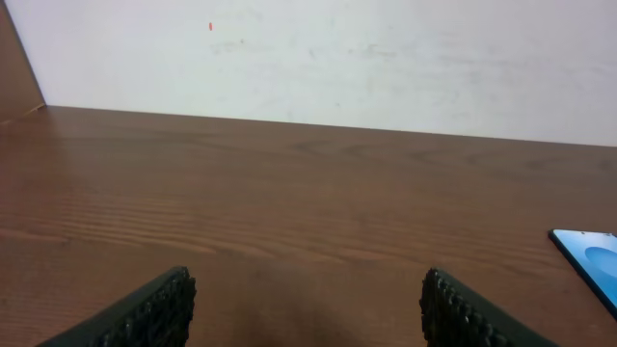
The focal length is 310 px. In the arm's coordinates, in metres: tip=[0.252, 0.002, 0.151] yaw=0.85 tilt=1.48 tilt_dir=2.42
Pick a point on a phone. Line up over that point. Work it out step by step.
Phone: at (588, 249)
Spot straight below the gripper: below the picture
Gap right in the picture: about 0.319 m
Gap up in the picture: about 0.190 m
Picture right, in the arm's axes = (cos(yaw), sin(yaw)) = (cos(0.85), sin(0.85)) = (0.660, 0.751)
Picture up, in the arm's axes = (-sin(yaw), cos(yaw)) = (-0.751, 0.660)
Move = gap right * picture right + gap up * picture up = 0.319 * (0.660, 0.751) + 0.190 * (-0.751, 0.660) = (0.068, 0.365) m
New position = tip + move = (0.252, 0.002) + (0.068, 0.365) = (0.320, 0.367) m
Length of the move = sqrt(0.068^2 + 0.365^2) = 0.371 m
Lined up already (within 0.02 m)? 0.371 >= 0.02, so no
